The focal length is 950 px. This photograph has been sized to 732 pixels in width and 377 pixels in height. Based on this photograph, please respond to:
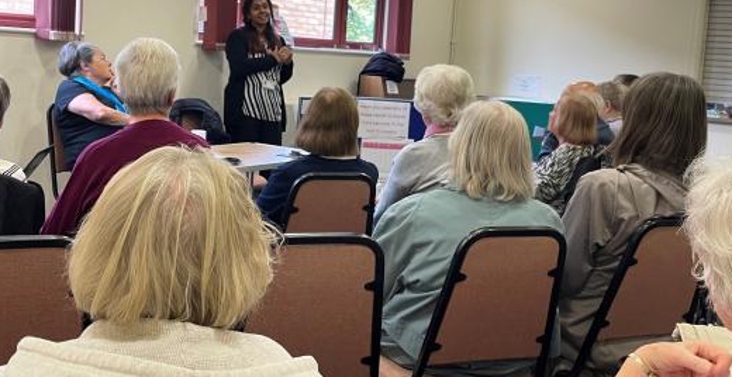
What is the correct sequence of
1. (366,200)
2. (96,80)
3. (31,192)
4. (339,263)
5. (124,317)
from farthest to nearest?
(96,80), (366,200), (31,192), (339,263), (124,317)

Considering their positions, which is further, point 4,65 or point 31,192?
point 4,65

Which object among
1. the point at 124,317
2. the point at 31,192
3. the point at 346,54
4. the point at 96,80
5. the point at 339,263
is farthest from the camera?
the point at 346,54

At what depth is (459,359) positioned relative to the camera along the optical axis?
8.33 ft

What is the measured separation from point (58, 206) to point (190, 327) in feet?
5.80

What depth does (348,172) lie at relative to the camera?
3.56 m

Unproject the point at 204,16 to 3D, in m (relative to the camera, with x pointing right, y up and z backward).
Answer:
(-1.18, 1.26, -6.97)

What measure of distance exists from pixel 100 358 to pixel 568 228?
2006mm

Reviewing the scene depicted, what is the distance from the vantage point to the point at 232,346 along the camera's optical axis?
1.19 m

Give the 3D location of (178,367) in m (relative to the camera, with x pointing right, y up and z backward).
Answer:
(-0.22, -0.21, -1.13)

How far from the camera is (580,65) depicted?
9.24 metres

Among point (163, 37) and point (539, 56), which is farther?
point (539, 56)

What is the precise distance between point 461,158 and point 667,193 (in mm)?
647

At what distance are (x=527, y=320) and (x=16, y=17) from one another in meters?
4.32

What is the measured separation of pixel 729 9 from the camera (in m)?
8.46

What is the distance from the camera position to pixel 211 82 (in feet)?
23.4

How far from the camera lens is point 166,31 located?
21.8 ft

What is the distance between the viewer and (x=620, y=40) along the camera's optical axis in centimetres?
903

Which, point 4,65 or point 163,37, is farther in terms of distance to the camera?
point 163,37

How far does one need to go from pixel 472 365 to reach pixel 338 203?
3.23 ft

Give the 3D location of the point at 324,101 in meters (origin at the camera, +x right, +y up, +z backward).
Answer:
(-0.16, 0.33, -3.60)

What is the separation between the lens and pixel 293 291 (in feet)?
7.17

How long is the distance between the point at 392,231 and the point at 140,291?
1.57 metres
